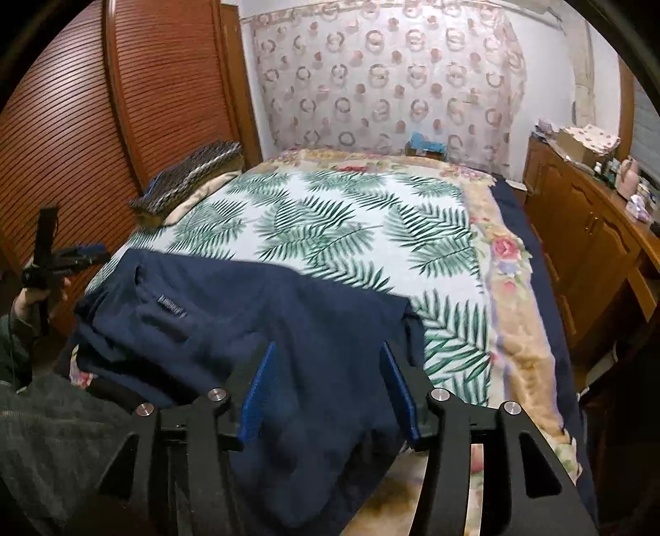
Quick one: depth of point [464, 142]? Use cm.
161.6
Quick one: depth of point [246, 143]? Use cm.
142.2
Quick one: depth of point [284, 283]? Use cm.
28.4
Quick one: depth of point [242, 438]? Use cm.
6.2
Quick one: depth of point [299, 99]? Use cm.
183.4
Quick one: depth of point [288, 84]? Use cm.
174.9
